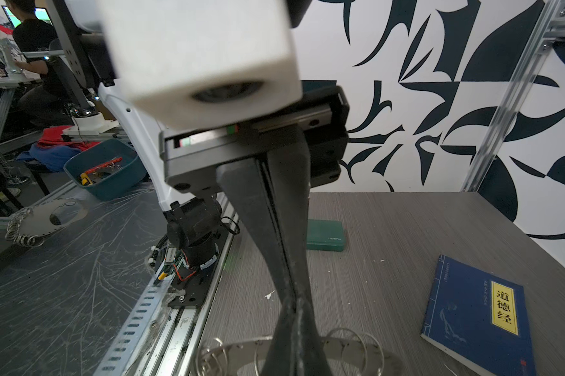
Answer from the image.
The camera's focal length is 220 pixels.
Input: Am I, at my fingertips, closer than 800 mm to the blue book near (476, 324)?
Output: Yes
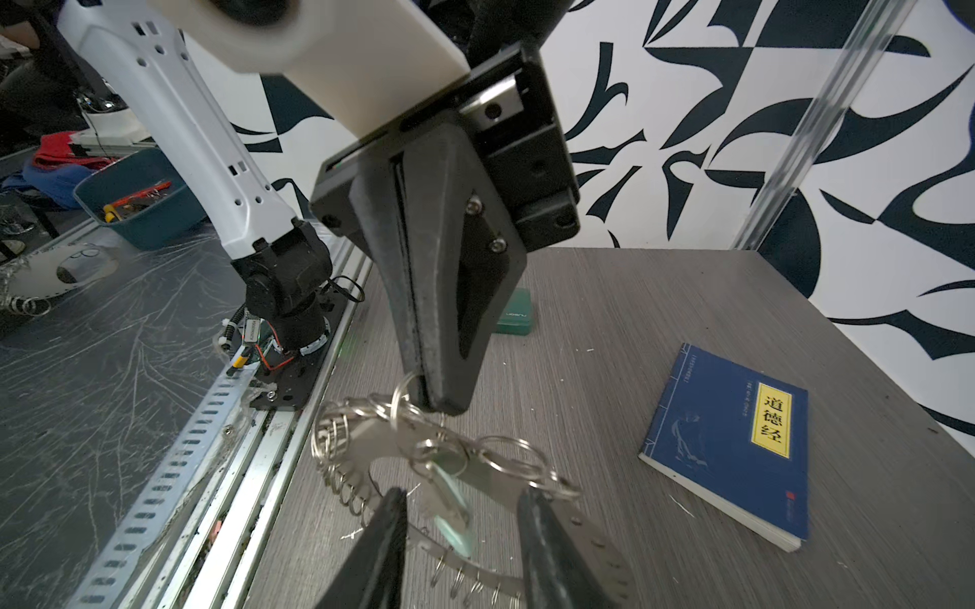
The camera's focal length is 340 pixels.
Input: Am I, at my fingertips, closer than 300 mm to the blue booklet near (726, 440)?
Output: No
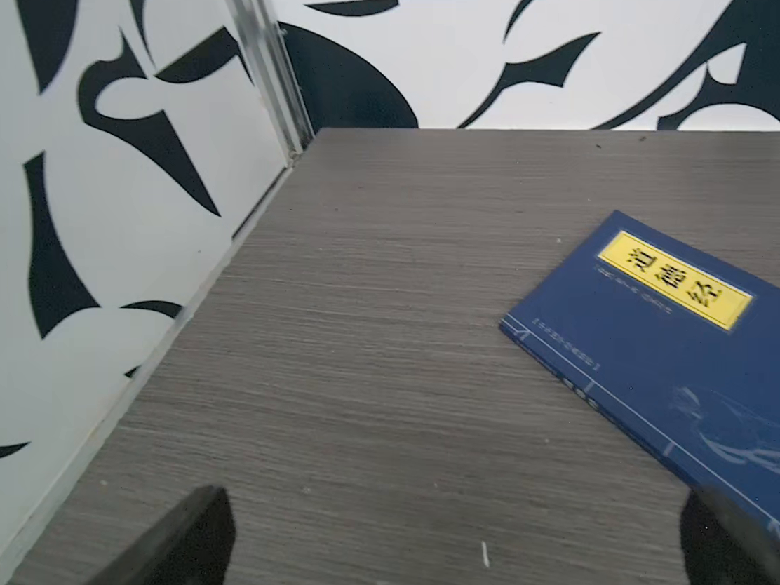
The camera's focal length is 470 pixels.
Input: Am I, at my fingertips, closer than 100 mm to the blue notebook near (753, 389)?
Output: No
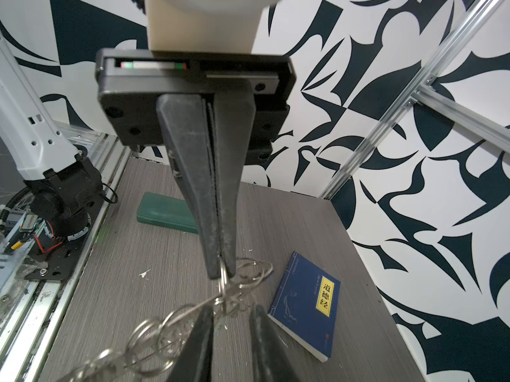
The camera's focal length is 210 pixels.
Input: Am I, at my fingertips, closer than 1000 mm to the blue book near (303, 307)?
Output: Yes
